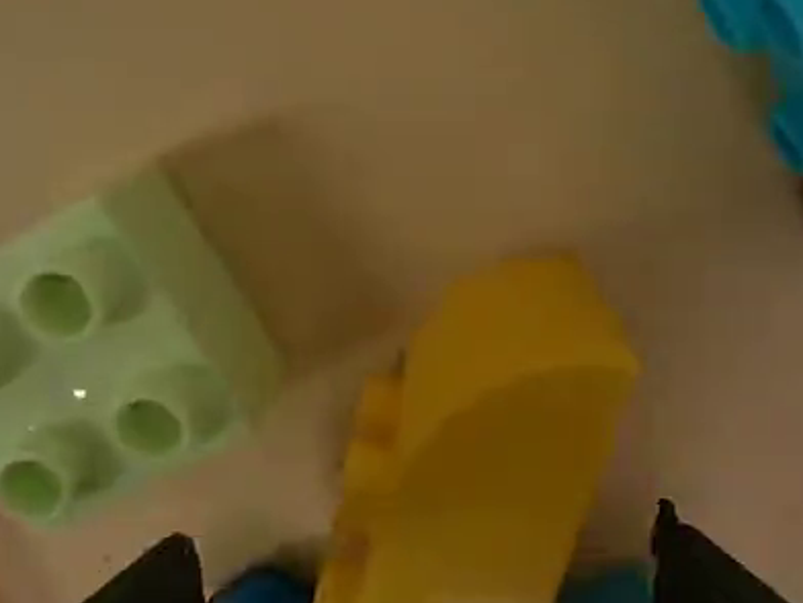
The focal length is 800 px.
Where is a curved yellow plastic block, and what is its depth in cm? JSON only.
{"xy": [502, 483], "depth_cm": 8.1}
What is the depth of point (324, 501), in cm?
11.4
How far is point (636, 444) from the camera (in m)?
0.112
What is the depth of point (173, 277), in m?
0.089
